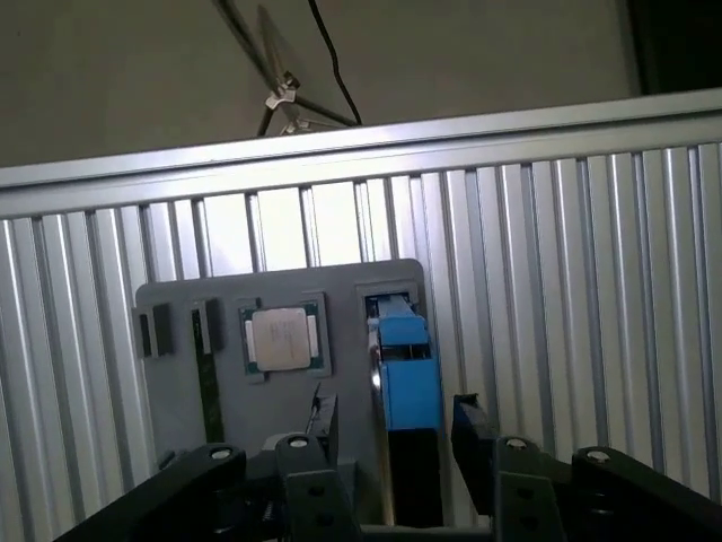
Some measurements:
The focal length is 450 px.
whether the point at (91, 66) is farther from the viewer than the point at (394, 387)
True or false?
true
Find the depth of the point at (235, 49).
1109mm
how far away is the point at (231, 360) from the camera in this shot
314mm
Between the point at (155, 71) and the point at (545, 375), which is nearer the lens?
the point at (545, 375)
